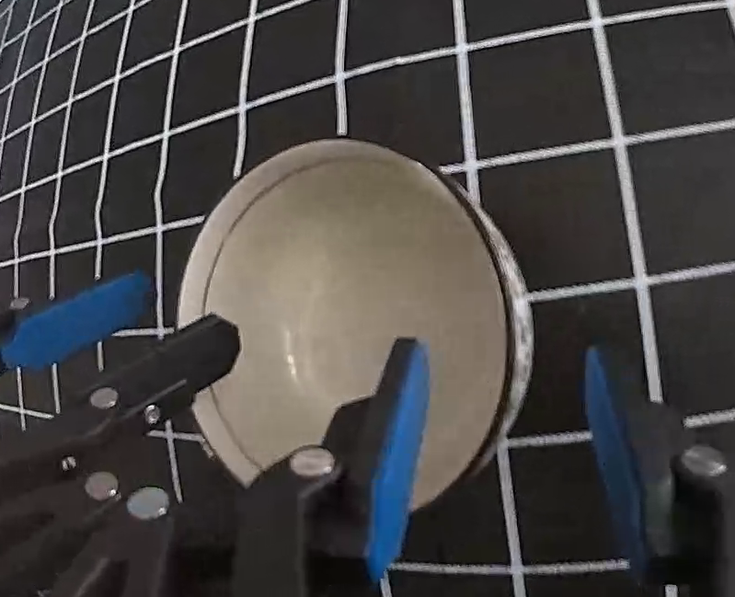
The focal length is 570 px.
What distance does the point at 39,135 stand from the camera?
1.063 ft

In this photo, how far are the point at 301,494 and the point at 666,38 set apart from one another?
0.580ft

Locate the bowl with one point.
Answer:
(348, 304)

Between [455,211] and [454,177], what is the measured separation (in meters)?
0.054

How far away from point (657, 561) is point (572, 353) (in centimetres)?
10.7

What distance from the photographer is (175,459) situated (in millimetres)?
241

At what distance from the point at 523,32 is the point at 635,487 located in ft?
0.535

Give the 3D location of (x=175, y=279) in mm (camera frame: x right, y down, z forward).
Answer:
(-88, -6, 245)

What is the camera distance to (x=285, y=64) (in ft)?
0.744

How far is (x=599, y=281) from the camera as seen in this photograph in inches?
6.45

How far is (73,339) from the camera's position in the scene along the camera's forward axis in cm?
16.6

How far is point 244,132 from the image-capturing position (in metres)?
0.233

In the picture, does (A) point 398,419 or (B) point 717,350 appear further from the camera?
(B) point 717,350

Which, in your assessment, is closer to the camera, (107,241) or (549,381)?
(549,381)

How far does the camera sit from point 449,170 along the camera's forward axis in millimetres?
189

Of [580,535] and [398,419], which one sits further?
[580,535]

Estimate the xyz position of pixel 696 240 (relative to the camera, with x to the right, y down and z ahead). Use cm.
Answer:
(10.0, -1.6, 15.0)

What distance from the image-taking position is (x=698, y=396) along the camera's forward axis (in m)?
0.148
